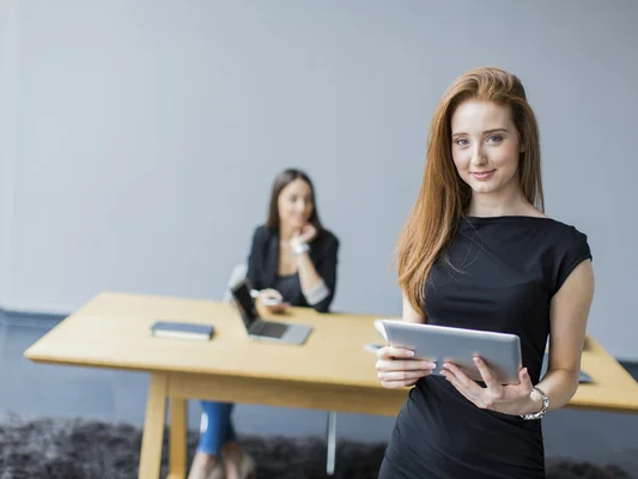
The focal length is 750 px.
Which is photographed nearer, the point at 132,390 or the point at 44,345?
the point at 44,345

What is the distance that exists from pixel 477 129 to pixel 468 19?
10.3ft

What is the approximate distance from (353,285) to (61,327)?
7.19 feet

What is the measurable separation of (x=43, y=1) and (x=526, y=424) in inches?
157

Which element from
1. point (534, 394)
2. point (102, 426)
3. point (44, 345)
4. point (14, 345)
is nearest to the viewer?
point (534, 394)

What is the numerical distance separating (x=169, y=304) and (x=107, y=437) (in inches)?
27.5

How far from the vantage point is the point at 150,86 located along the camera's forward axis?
4466 mm

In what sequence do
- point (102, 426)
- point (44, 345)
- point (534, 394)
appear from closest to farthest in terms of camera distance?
1. point (534, 394)
2. point (44, 345)
3. point (102, 426)

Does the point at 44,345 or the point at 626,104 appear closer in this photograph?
the point at 44,345

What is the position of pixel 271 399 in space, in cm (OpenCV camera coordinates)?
(-16, 54, 258)

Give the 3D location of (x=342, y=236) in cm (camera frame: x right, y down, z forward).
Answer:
(14, -2, 453)

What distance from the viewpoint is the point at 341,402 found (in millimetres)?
2595

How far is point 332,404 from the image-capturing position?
2.60 m

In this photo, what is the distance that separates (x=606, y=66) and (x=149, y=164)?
9.02 feet

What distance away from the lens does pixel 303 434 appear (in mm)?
3511

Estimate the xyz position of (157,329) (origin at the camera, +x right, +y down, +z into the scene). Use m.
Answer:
(-0.57, 0.32, 2.69)

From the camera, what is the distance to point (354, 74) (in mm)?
4392

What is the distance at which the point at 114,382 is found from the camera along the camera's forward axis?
3.98m

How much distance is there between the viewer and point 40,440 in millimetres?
3194

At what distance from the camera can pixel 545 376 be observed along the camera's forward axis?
1.45 metres

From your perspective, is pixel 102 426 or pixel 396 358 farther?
pixel 102 426

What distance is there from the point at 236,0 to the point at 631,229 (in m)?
2.70

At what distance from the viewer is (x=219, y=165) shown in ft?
14.8
